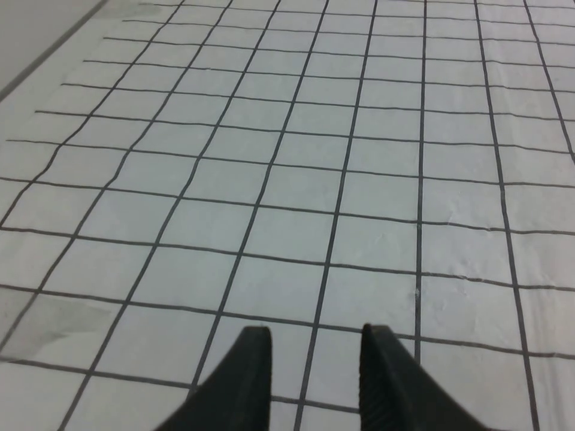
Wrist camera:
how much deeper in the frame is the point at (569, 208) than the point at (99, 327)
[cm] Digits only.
5.5
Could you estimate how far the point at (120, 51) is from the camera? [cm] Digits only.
46.5
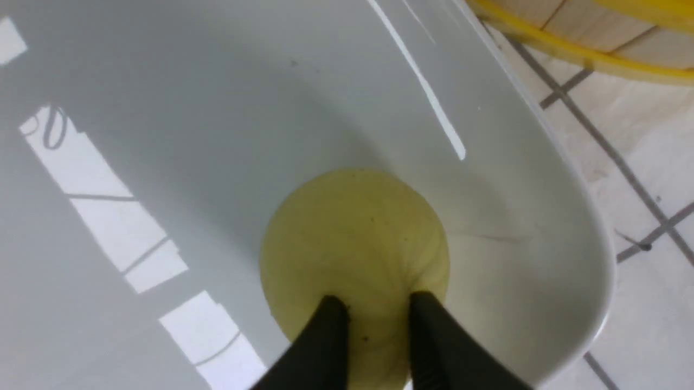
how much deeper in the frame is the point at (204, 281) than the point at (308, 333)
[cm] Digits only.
7.1
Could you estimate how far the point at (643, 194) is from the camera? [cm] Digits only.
14.5
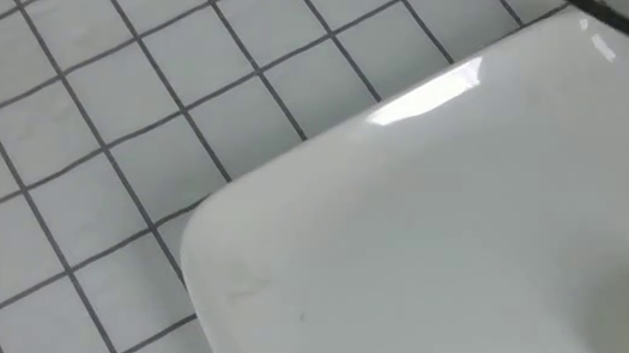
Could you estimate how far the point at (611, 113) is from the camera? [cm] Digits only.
49.4
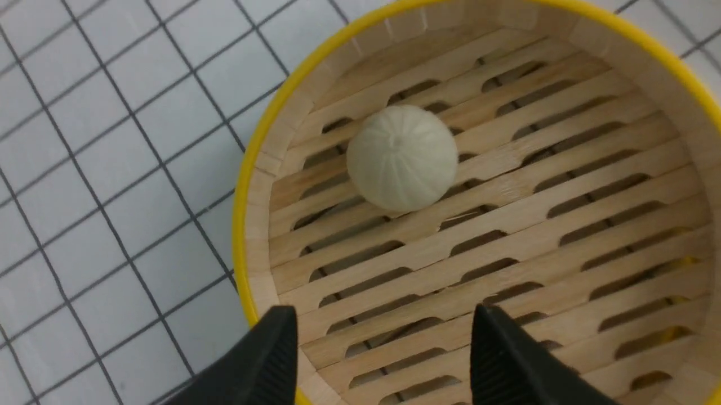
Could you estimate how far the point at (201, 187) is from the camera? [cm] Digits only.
31.1
